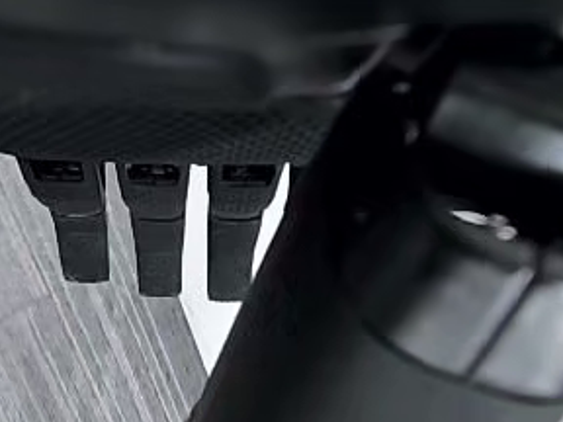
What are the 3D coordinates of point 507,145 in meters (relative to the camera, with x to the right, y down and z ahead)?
(0.017, -0.005, 0.051)

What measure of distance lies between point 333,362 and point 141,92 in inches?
1.29

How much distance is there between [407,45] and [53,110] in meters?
0.04

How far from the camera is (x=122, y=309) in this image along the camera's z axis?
66.0 cm

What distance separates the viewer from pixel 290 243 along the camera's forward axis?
0.156ft

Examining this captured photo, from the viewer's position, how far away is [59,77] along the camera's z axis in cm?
5.6

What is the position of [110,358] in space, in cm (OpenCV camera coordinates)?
(-19.6, 16.7, 63.9)

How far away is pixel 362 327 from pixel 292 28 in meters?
0.03

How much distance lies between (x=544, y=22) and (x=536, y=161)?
1.0 cm

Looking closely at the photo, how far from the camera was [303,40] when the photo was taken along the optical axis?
0.05 meters

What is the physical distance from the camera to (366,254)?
4.3 cm

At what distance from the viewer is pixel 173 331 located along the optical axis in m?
0.70

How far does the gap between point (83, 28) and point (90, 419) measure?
64.3 cm

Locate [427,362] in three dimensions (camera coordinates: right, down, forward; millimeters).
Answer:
(11, 11, 43)

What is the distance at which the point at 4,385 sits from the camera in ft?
1.81

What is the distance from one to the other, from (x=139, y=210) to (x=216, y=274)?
0.04 metres

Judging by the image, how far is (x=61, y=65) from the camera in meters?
0.05

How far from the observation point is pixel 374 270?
0.04m
